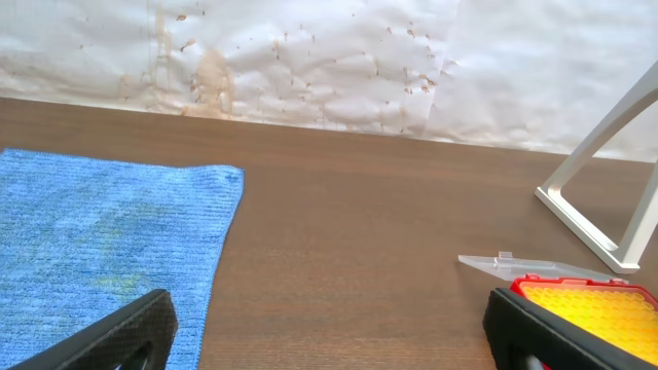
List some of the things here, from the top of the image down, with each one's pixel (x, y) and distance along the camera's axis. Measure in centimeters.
- blue cloth: [81, 238]; 31.4 cm
- white metal stand: [623, 258]; 38.1 cm

